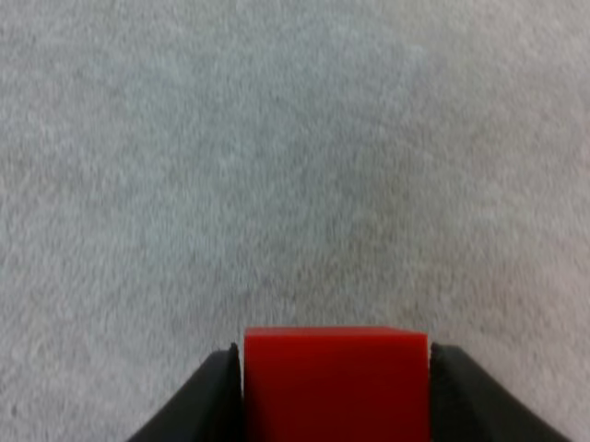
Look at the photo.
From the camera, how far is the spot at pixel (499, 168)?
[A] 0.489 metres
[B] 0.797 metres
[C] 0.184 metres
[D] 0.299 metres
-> D
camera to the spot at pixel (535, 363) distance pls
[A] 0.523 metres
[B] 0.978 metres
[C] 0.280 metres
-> C
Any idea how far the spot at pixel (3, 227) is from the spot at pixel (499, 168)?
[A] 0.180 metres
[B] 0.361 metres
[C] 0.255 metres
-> C
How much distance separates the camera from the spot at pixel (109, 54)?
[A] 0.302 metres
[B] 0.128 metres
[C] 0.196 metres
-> A
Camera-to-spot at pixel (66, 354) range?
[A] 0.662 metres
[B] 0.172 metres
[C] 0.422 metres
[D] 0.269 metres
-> D
